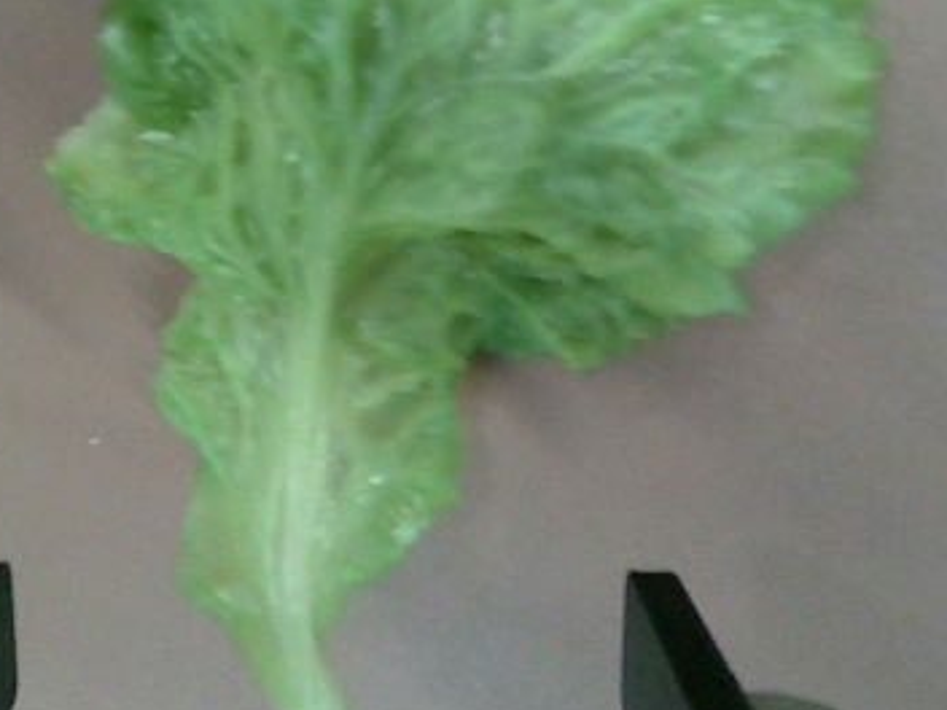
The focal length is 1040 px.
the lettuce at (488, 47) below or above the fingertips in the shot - above
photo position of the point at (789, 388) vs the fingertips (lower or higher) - higher
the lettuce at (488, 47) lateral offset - right by 2.3 cm
